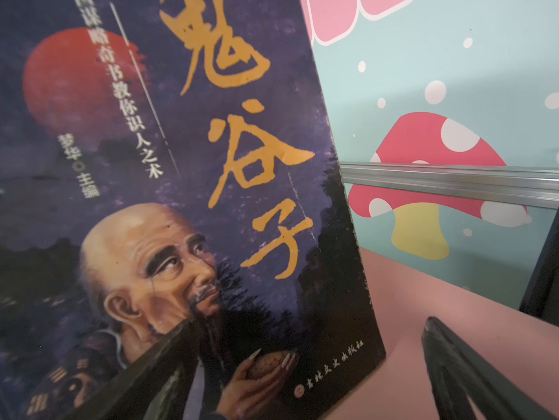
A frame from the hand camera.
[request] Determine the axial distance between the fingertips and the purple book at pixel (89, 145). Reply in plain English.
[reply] The purple book at pixel (89, 145) lies ahead of the gripper tips, along the gripper axis, by 1.5 cm.
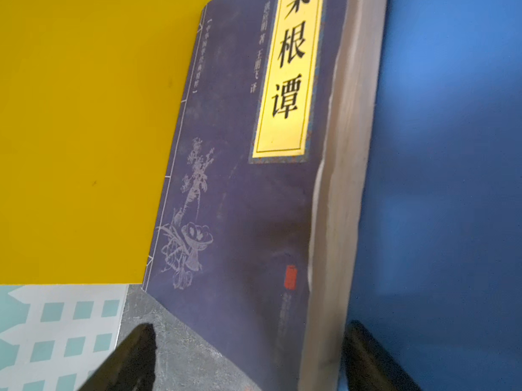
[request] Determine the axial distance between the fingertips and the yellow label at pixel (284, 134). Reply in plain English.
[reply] The yellow label at pixel (284, 134) lies ahead of the gripper tips, along the gripper axis, by 5.3 cm.
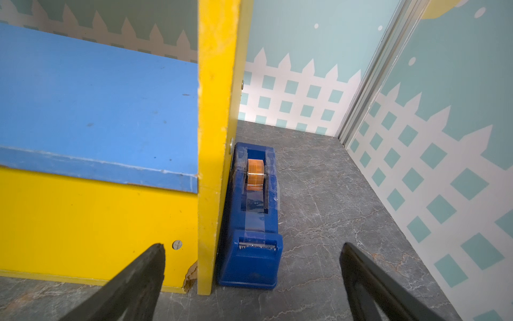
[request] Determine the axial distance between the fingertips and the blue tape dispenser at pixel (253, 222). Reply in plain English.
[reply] The blue tape dispenser at pixel (253, 222) lies ahead of the gripper tips, along the gripper axis, by 7.0 cm.
